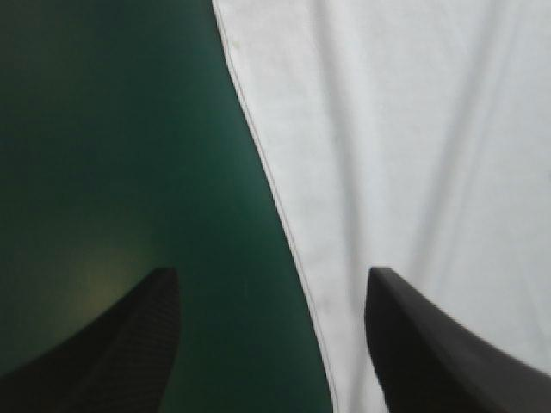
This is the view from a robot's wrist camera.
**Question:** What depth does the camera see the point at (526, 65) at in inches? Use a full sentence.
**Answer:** The range from the camera to the point at (526, 65) is 11.3 inches.

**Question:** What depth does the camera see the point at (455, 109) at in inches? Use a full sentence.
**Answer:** The range from the camera to the point at (455, 109) is 11.2 inches.

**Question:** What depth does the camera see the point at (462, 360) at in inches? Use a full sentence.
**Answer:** The range from the camera to the point at (462, 360) is 2.9 inches.

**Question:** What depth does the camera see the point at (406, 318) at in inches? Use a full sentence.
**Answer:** The range from the camera to the point at (406, 318) is 3.5 inches.

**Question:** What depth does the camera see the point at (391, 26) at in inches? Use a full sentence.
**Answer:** The range from the camera to the point at (391, 26) is 11.4 inches.

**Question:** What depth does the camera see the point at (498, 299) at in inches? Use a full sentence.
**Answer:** The range from the camera to the point at (498, 299) is 10.8 inches.

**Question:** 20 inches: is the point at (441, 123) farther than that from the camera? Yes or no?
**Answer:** No.

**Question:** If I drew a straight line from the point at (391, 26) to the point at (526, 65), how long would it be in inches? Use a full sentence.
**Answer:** The point at (391, 26) and the point at (526, 65) are 3.7 inches apart.

